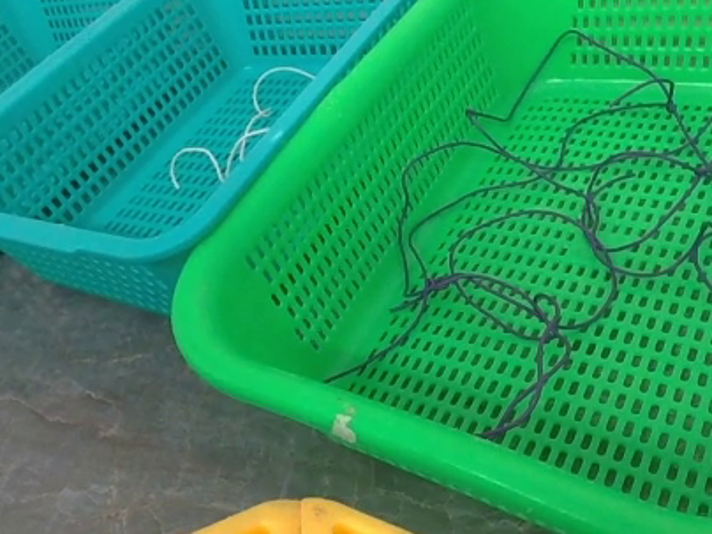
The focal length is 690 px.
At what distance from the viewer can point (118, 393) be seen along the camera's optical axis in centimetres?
38.8

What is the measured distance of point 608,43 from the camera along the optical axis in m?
0.458

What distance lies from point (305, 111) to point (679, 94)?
0.244 meters

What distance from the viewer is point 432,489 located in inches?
11.84

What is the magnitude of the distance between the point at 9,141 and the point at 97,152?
0.070 meters

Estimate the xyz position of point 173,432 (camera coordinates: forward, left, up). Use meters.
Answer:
(0.359, 0.097, -0.088)

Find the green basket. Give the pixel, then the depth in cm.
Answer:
(332, 238), 35.4 cm

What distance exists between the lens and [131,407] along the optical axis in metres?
0.378

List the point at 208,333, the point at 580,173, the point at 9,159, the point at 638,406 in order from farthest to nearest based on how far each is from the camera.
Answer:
the point at 9,159 → the point at 580,173 → the point at 638,406 → the point at 208,333

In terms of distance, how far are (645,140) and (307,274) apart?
0.735 feet

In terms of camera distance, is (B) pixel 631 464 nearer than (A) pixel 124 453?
Yes

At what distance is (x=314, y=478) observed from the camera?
318 mm

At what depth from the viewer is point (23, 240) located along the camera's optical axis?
0.336 m

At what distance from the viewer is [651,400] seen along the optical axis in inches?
11.72

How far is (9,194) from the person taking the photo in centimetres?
46.9

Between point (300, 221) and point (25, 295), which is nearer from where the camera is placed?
point (300, 221)

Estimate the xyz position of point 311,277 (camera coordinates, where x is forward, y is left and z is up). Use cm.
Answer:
(34.4, 2.3, -0.5)

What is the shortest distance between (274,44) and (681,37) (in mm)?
329
